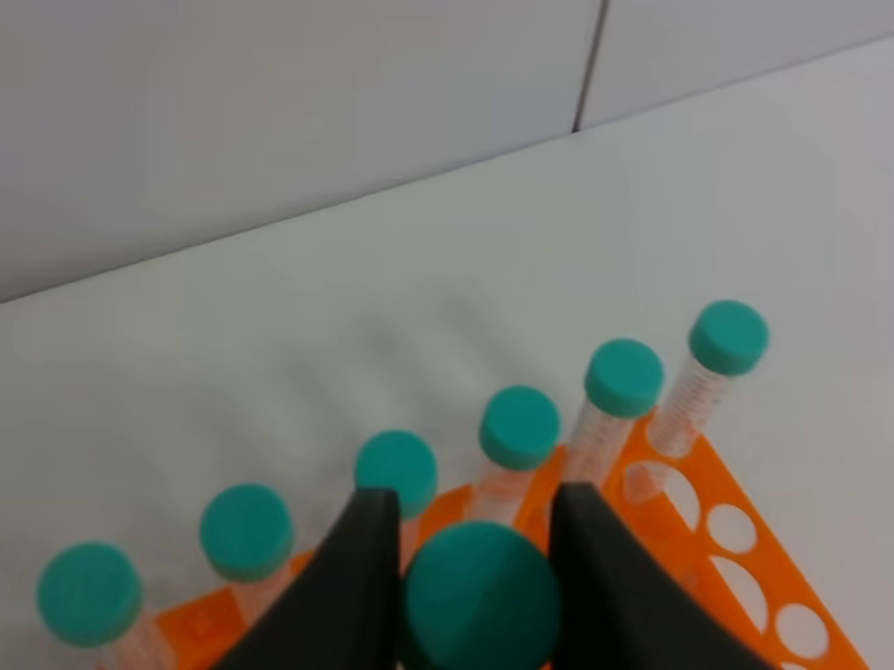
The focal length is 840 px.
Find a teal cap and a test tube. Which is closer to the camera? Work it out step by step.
Teal cap: at (88, 589), depth ≈ 18.6 cm
Test tube: at (520, 425), depth ≈ 22.0 cm
Depths: 18.6 < 22.0
Answer: teal cap
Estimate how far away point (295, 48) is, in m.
0.346
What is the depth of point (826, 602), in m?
0.304
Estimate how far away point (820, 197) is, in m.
0.449
